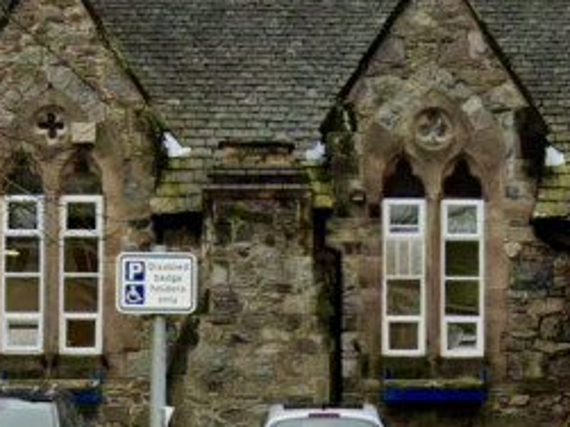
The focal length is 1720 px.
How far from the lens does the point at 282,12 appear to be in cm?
2675

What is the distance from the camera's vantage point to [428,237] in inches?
909

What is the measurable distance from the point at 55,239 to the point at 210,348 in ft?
10.6

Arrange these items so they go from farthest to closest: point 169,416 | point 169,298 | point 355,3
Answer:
point 355,3 → point 169,416 → point 169,298

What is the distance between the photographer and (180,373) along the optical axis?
21933mm

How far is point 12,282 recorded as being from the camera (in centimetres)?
2403

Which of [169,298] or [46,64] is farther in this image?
[46,64]

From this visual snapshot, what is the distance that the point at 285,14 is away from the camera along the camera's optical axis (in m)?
26.7

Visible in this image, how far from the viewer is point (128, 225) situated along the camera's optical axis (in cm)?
2367

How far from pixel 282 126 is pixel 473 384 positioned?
15.5 ft

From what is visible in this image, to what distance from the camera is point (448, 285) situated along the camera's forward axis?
75.9ft

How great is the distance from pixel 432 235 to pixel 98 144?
467 cm

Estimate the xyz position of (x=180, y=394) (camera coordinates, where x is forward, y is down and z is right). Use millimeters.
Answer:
(22092, 2289, -1306)

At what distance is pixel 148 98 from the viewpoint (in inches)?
944

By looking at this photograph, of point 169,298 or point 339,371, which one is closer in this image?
point 169,298

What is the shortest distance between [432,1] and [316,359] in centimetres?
508

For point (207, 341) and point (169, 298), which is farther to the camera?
point (207, 341)

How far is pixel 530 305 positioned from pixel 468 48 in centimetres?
351

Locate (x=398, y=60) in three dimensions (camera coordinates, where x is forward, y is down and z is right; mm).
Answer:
(23049, -2035, 1515)

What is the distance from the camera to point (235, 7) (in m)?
27.0

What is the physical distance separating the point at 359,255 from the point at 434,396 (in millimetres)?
2151

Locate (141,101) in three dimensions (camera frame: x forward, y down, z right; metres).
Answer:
(23.89, -1.50, -1.89)

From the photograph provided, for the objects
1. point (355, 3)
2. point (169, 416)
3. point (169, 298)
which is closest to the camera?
point (169, 298)
